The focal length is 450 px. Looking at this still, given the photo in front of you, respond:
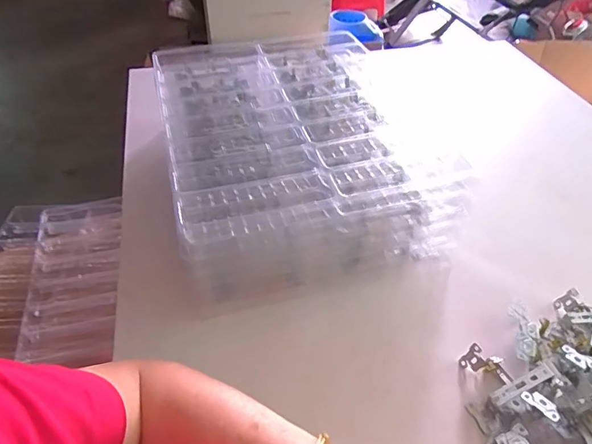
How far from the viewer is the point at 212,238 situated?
0.470 metres

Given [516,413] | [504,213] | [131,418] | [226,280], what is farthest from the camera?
[504,213]

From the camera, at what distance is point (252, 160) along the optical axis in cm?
56.7

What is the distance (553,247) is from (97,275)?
0.781m

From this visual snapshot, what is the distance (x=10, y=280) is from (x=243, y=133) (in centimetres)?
60.5

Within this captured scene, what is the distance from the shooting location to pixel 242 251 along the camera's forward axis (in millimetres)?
489

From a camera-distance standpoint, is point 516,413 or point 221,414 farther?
point 516,413

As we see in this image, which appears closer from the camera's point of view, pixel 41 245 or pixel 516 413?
pixel 516 413

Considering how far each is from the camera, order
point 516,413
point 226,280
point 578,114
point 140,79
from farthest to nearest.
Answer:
point 140,79
point 578,114
point 226,280
point 516,413

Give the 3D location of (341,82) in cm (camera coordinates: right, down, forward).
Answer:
(7.2, -22.2, 71.5)

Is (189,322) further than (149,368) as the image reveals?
Yes

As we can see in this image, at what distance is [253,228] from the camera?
0.478 meters

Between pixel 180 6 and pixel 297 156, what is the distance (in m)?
2.325

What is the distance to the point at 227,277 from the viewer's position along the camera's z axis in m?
0.505

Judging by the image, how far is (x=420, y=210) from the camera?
1.735 ft

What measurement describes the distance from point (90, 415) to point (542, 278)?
57.2 cm

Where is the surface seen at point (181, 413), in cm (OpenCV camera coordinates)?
(-8.6, 14.4, 33.8)

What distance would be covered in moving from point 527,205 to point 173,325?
549 mm

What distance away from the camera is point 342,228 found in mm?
504

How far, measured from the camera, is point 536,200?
27.52 inches

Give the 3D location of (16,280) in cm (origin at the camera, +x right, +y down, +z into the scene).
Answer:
(-54.2, 11.3, 88.1)

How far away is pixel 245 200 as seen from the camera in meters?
0.519

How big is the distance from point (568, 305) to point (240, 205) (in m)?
0.413
